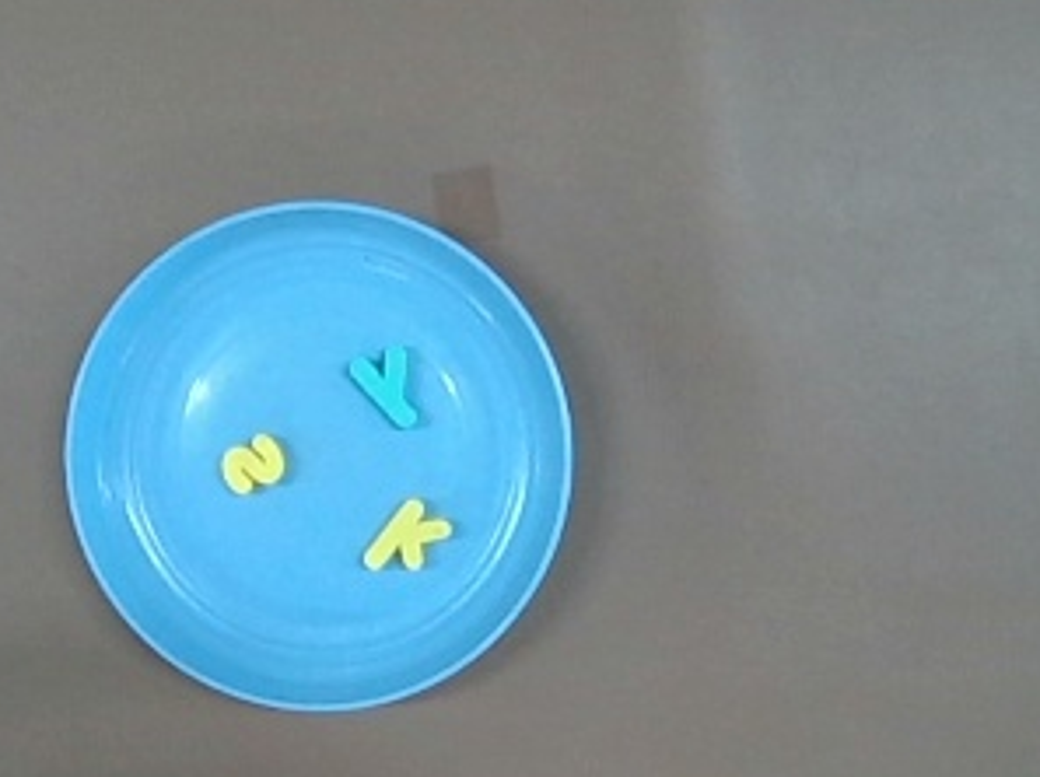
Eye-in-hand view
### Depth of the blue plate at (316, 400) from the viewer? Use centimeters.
54.5 cm

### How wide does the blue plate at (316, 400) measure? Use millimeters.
197 mm

